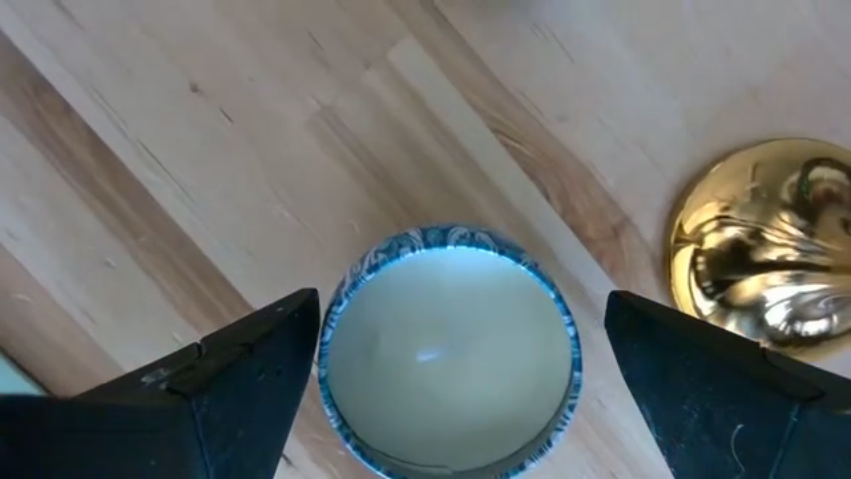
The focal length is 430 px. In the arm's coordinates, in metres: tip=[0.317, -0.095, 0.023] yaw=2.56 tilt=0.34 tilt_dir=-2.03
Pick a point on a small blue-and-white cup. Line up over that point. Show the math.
Small blue-and-white cup: pixel (451, 349)
Where the gripper would land: (468, 318)
Error right in the picture ≈ -0.004 m
Error up in the picture ≈ -0.006 m
Picture right, in the arm's axes = (cos(yaw), sin(yaw)) = (cos(2.56), sin(2.56)) = (-0.836, 0.549)
Picture up, in the arm's axes = (-sin(yaw), cos(yaw)) = (-0.549, -0.836)
Move = error right · picture right + error up · picture up = -0.004 · (-0.836, 0.549) + (-0.006) · (-0.549, -0.836) = (0.007, 0.003) m
Goal = tip + move = (0.317, -0.095) + (0.007, 0.003) = (0.324, -0.092) m
Distance to move = √(0.007² + 0.003²) = 0.008 m
Lined up before the move (within 0.02 m)? 0.008 < 0.02, so yes
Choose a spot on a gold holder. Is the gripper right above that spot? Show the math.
Gold holder: pixel (765, 246)
Where the gripper would land: (468, 318)
Error right in the picture ≈ 0.081 m
Error up in the picture ≈ 0.017 m
Picture right, in the arm's axes = (cos(yaw), sin(yaw)) = (cos(2.56), sin(2.56)) = (-0.836, 0.549)
Picture up, in the arm's axes = (-sin(yaw), cos(yaw)) = (-0.549, -0.836)
Move = error right · picture right + error up · picture up = 0.081 · (-0.836, 0.549) + 0.017 · (-0.549, -0.836) = (-0.077, 0.030) m
Goal = tip + move = (0.317, -0.095) + (-0.077, 0.030) = (0.240, -0.065) m
Distance to move = √((-0.077)² + 0.030²) = 0.083 m
Lined up (within 0.02 m)? 0.083 ≥ 0.02, so no
